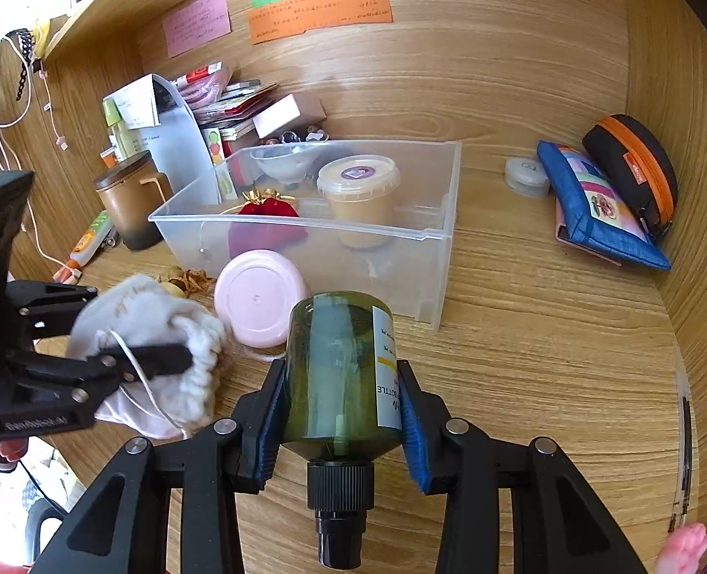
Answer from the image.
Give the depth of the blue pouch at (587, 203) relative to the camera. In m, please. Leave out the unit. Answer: 0.198
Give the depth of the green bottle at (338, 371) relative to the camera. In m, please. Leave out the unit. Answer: 0.091
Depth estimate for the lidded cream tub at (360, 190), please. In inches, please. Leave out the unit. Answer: 8.7
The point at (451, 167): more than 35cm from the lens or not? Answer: No
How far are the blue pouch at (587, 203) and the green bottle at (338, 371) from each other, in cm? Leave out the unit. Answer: 25.4
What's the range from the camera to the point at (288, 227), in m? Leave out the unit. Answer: 0.181
